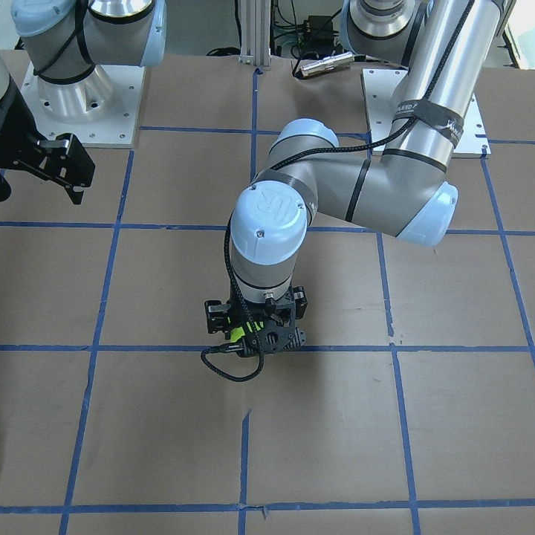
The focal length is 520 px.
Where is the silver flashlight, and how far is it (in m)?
(333, 61), 1.192 m
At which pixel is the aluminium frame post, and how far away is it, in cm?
(255, 41), 114.5 cm
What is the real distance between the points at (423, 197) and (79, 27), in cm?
71.0
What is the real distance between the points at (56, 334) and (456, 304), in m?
0.680
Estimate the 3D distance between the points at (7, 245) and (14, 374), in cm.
25.0
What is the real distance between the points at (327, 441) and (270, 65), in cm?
84.4
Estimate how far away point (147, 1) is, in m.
0.890
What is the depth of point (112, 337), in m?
0.851
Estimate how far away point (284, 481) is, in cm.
75.1
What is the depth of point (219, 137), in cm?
108.3
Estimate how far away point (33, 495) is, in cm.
72.7
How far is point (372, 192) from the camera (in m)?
0.569
